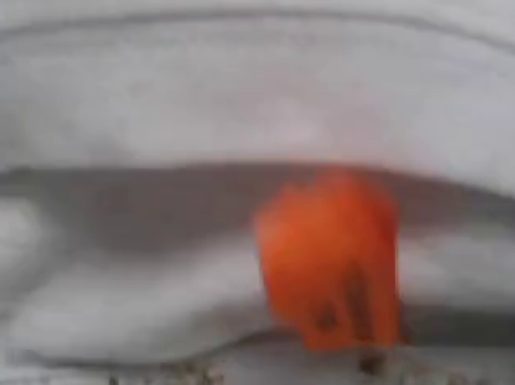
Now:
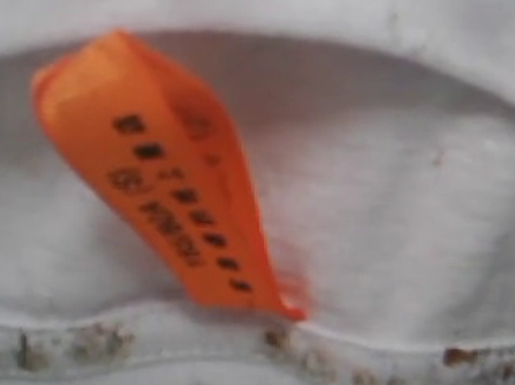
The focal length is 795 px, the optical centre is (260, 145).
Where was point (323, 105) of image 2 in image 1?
[438, 229]
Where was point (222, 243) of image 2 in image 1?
moved
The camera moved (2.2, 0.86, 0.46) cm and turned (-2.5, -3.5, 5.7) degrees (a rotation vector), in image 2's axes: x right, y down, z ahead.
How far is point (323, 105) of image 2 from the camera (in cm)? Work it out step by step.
In image 1: (438, 229)
Lens distortion: small
Corrected for the turn = (438, 229) rotated by (2.5, 3.5, -5.7) degrees = (495, 174)
Parallax in x = 495 - 323 = 172 px
Pixels from centre = 495 - 260 = 235 px
Depth = (focal length * move right - pixels from centre * move ahead) / parallax = (795 * 2.2 - 235 * 0.46) / 172 = (1749 - 108.1) / 172 = 1640.9 / 172 = 9.5 cm
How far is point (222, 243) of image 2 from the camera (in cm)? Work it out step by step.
In image 1: it moved, so can't triangulate
Depth ≈ 10.1 cm
